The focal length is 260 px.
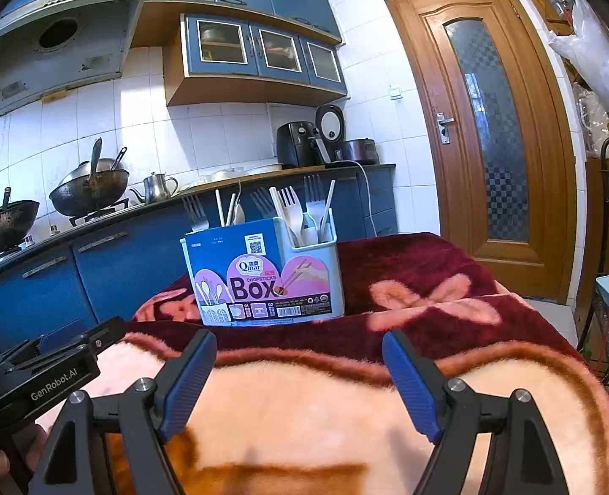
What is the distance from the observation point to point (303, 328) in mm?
265

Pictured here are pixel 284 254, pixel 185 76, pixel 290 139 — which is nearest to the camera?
pixel 284 254

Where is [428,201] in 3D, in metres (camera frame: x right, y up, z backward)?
(0.741, 0.285, -1.414)

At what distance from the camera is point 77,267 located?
1.579 feet

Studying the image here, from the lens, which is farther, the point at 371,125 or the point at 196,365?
the point at 371,125

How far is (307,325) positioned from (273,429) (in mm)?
136

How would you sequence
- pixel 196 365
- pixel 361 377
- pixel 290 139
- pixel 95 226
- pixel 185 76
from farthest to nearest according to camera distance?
1. pixel 290 139
2. pixel 185 76
3. pixel 95 226
4. pixel 361 377
5. pixel 196 365

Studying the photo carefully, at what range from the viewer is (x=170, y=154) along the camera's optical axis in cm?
109.4

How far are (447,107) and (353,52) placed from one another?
765 mm

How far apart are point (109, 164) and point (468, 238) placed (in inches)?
67.14

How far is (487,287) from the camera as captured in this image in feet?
0.90

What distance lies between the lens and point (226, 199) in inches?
30.96

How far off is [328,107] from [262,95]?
1.438 ft

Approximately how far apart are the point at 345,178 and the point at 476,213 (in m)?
0.76

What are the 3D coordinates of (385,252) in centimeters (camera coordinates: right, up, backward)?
(14.9, -0.9, -45.7)

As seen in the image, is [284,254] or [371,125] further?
[371,125]

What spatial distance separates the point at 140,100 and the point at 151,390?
140.1 cm

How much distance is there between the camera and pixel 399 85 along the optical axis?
1.28m

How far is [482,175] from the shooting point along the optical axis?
43.86 inches

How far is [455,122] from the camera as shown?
3.662 feet

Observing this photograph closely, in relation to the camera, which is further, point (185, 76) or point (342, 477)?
point (185, 76)

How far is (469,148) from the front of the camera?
1113mm

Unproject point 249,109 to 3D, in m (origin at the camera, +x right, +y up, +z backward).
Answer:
(-0.322, 0.833, -1.375)
